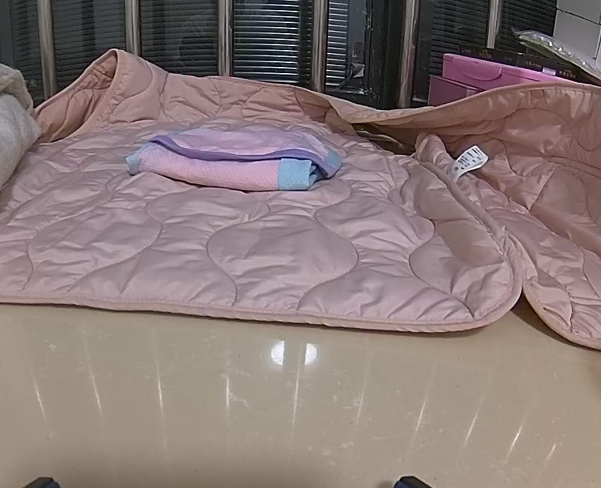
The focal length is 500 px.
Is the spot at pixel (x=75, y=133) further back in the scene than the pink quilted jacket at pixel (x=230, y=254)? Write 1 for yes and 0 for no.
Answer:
1
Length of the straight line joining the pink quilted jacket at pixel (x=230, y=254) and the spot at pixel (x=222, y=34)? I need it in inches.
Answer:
It's about 20.1 inches.
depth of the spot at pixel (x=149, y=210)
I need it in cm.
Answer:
It's about 35.2 centimeters away.
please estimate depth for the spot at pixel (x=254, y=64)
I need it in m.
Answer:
Looks like 0.743 meters.
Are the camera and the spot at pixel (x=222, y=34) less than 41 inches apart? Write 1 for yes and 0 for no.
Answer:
1
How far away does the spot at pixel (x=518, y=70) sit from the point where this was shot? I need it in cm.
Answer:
Maybe 49.3 centimeters.
